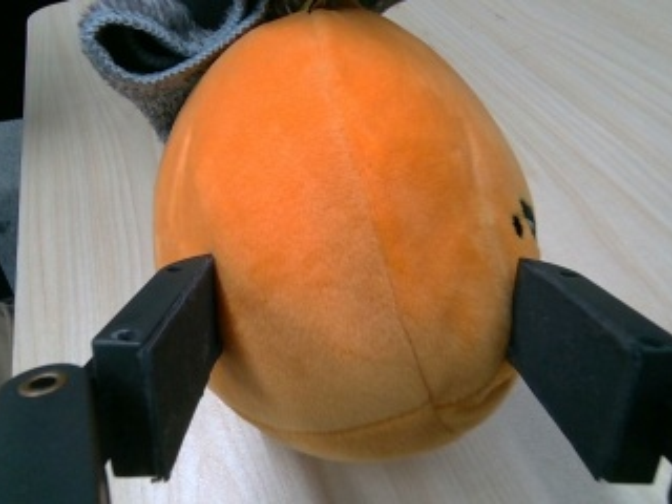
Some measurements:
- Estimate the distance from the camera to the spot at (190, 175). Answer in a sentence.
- The depth is 3.8 in.
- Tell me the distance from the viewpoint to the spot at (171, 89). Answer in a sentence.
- Its depth is about 5.2 in.
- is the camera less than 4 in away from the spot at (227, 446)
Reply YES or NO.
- NO.
